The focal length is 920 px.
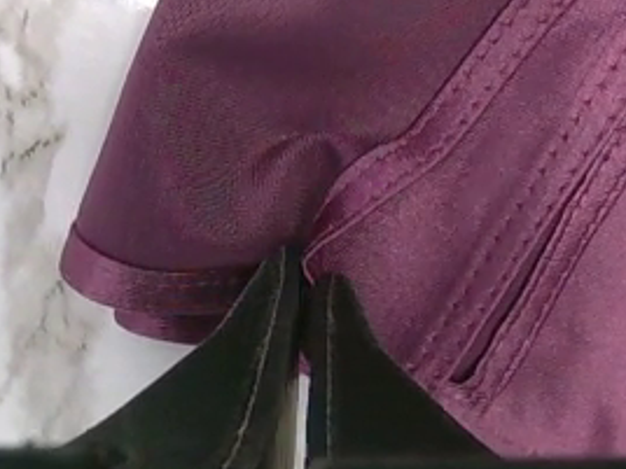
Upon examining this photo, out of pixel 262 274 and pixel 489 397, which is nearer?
pixel 262 274

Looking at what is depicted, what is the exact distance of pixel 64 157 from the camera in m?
0.148

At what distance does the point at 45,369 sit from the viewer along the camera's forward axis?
6.40 inches

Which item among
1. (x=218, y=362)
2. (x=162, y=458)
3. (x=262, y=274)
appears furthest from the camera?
(x=262, y=274)

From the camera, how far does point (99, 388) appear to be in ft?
0.540

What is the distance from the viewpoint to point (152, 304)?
15.0 cm

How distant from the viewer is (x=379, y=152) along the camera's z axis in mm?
147

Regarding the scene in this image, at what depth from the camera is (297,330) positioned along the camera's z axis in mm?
119

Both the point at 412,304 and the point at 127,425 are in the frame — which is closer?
the point at 127,425

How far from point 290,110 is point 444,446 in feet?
0.245

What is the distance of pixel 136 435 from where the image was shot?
83mm

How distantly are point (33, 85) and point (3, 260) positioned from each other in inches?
1.20

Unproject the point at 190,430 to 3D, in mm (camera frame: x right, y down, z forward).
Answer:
(-11, 18, 85)

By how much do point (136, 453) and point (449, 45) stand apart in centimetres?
8.7

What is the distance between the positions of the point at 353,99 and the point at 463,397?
5.9cm

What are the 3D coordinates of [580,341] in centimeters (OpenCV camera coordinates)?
(4.8, 1.9, 16.3)

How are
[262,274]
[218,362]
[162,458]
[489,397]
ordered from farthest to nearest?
[489,397], [262,274], [218,362], [162,458]

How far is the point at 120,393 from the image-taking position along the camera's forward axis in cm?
16.5

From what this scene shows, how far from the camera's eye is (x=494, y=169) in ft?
0.490

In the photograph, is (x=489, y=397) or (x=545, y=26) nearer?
(x=545, y=26)

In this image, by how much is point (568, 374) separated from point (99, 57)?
9.8 centimetres

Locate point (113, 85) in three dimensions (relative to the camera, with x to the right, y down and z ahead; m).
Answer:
(-0.031, -0.024, 0.145)

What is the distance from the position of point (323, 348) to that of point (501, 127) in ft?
0.189
